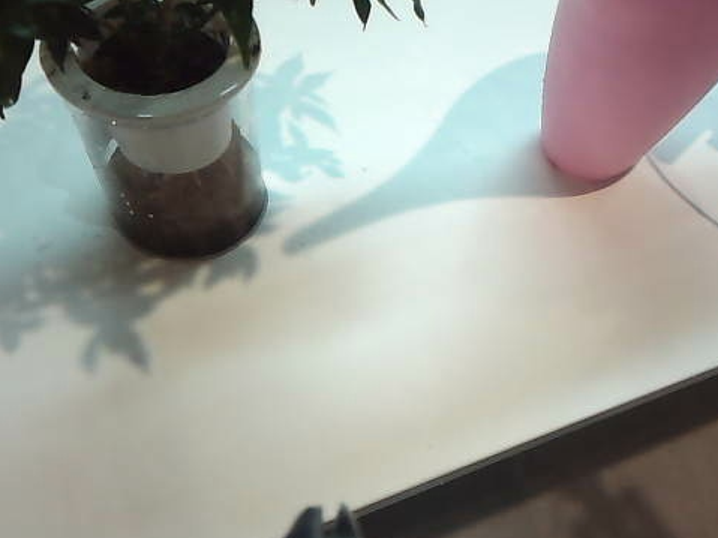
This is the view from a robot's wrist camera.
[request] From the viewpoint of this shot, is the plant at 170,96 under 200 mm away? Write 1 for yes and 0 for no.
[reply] 0
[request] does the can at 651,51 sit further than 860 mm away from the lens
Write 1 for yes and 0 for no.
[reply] 0
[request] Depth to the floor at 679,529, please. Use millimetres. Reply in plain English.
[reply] Estimated at 1092 mm.
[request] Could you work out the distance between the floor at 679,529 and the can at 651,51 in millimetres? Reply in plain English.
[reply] Close to 971 mm.
